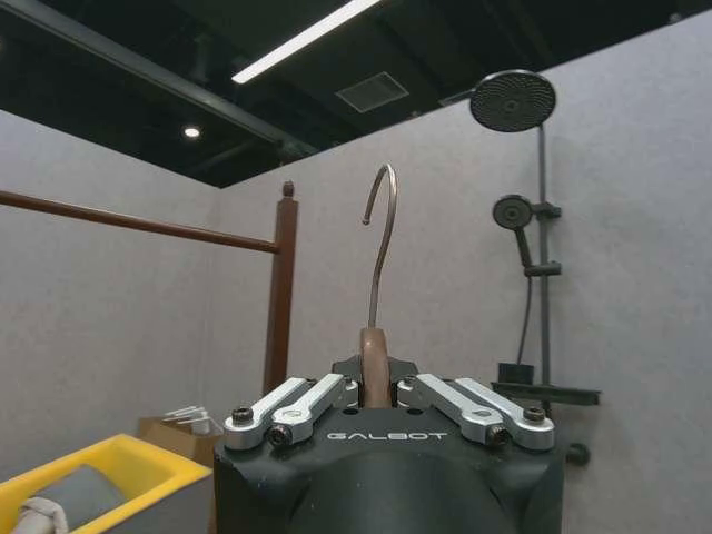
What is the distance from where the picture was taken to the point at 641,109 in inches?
40.25

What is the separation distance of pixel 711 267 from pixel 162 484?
163.5 cm

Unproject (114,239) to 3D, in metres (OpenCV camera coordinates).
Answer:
(-1.143, -0.122, 1.813)

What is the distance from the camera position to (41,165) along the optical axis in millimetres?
1636

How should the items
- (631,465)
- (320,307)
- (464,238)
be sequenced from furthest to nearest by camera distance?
(320,307) > (464,238) > (631,465)

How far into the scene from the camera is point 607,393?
944 mm

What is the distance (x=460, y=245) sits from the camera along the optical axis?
1.277m

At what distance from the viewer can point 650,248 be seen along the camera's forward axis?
0.951 meters

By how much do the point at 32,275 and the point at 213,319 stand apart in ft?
2.649

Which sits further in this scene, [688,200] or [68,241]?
[68,241]

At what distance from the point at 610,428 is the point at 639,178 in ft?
2.117

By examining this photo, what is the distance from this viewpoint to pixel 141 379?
1.843 meters

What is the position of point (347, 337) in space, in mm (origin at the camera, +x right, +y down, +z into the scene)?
(-23, 280, 1488)

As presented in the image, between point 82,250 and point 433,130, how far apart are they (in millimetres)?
1613

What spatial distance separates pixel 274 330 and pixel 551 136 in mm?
1021

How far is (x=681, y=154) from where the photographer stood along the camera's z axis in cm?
95.1

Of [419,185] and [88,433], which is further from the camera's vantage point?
[88,433]

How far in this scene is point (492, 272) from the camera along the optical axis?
3.905 feet

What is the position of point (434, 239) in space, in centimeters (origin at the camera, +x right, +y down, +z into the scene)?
(28.1, -8.9, 134.1)

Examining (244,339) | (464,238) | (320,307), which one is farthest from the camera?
(244,339)

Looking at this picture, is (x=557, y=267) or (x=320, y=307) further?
(x=320, y=307)

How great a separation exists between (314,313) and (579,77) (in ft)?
4.068

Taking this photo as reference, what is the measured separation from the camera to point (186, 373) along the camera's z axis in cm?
201.2
